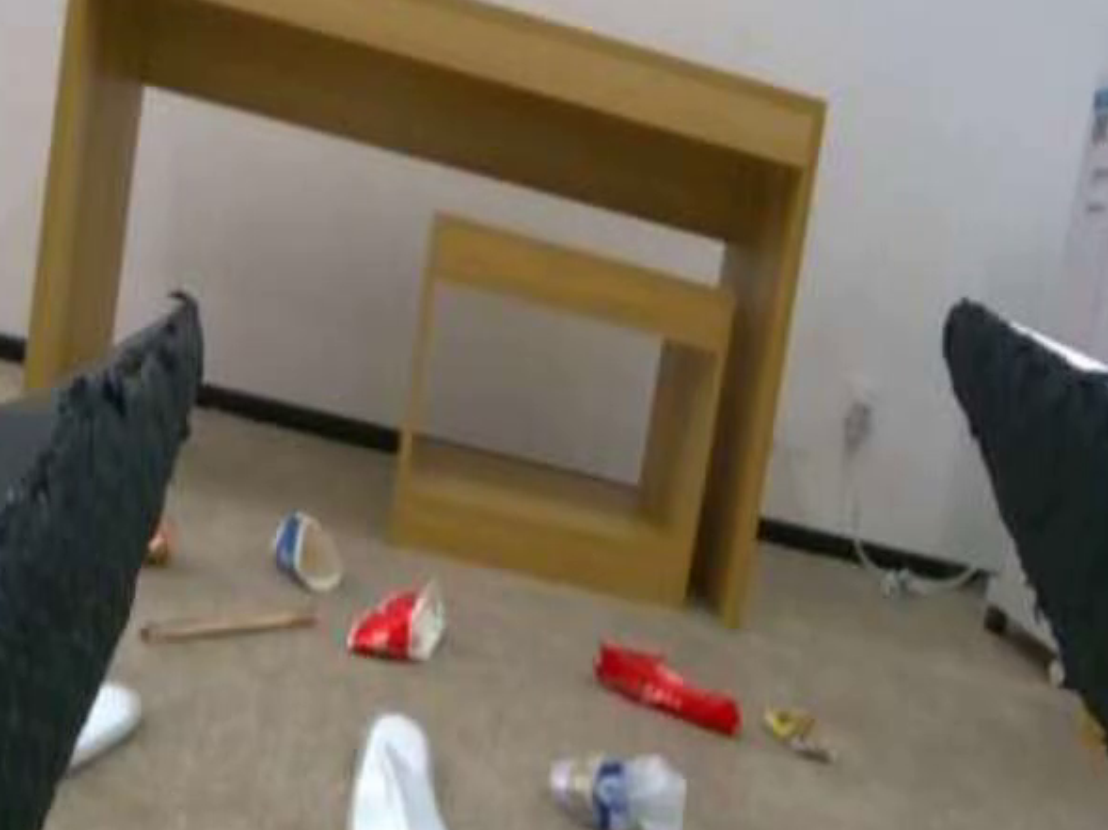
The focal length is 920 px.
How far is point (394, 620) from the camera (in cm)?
128.6
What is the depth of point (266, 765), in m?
0.996
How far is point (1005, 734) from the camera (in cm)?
157.0
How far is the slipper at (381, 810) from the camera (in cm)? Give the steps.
Actual size ≈ 9.4 cm
Opposite edges: (346, 820), (435, 797)
Size in the image = √((435 - 346)² + (820 - 797)²) = 92 px
Depth = focal length · actual size / size in the image = 920 · 9.4 / 92 = 94.0 cm
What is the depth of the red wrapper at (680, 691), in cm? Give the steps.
Actual size ≈ 21.2 cm
Opposite edges: (597, 660), (741, 715)
Size in the image = √((741 - 597)² + (715 - 660)²) = 154 px
Depth = focal length · actual size / size in the image = 920 · 21.2 / 154 = 126.6 cm
